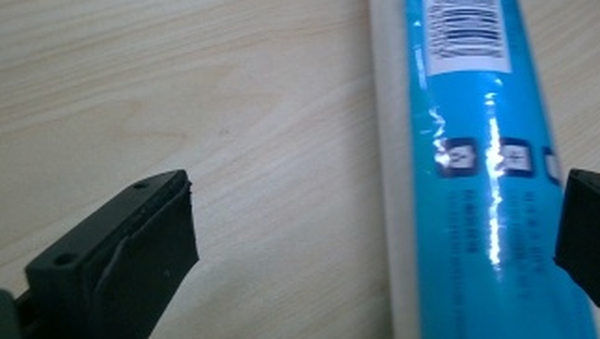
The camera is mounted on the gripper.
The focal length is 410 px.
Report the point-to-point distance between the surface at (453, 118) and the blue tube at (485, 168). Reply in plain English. Best guess: 20 millimetres.
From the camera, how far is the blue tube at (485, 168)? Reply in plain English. The depth is 124 millimetres.
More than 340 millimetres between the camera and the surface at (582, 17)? No.
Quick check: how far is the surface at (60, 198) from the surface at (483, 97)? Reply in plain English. ~150 millimetres
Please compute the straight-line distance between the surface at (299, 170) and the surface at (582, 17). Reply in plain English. roughly 192 millimetres
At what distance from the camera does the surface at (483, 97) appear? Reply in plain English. Maybe 132 millimetres.
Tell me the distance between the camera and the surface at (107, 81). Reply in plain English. Roughly 164 millimetres.
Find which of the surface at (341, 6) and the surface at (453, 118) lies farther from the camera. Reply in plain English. The surface at (341, 6) is further away.
